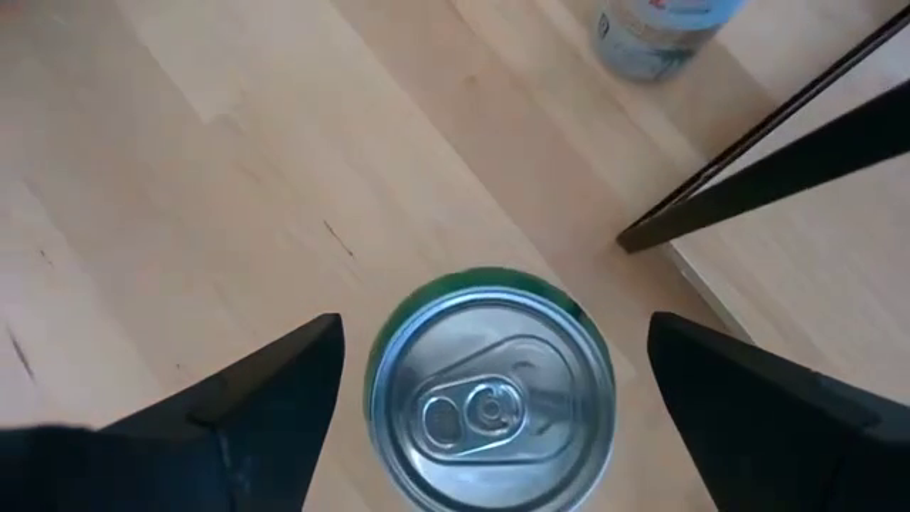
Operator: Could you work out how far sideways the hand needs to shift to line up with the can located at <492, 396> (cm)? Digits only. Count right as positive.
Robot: -0.2
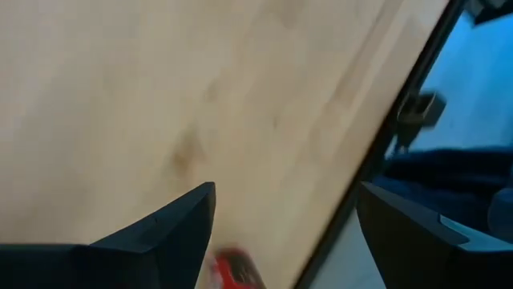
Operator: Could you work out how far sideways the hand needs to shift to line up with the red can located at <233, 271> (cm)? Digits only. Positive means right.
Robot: -3.7
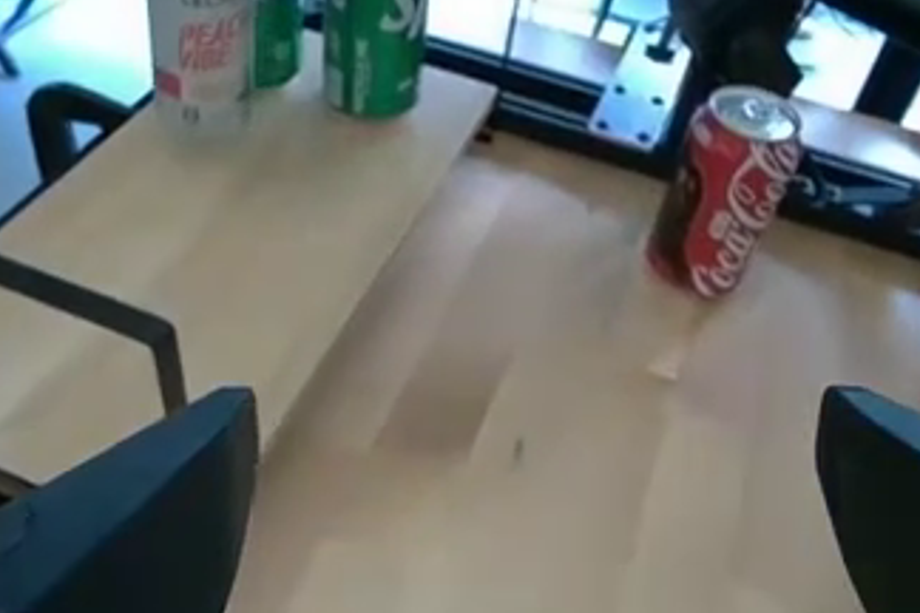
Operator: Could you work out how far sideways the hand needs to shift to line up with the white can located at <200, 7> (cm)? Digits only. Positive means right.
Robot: -14.2
